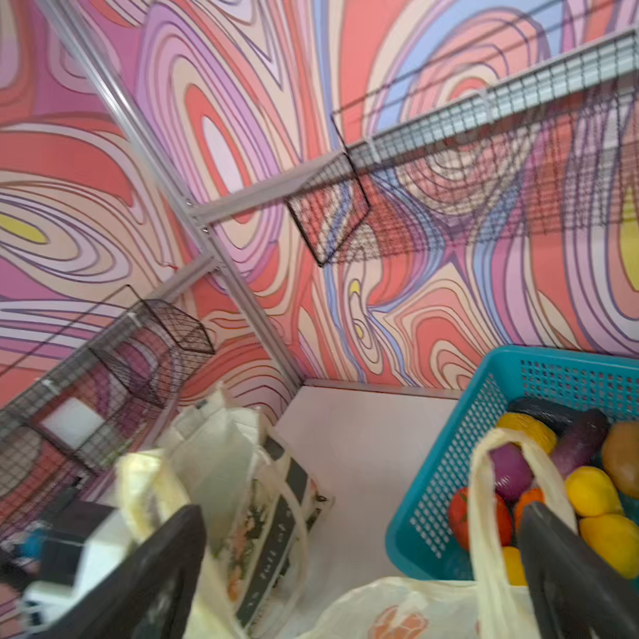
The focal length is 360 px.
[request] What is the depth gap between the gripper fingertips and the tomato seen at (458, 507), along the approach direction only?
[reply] 24.7 cm
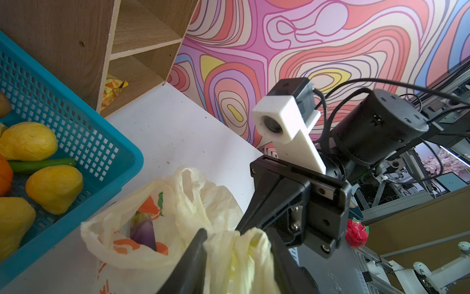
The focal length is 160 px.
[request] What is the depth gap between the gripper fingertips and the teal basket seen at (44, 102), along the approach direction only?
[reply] 20.9 cm
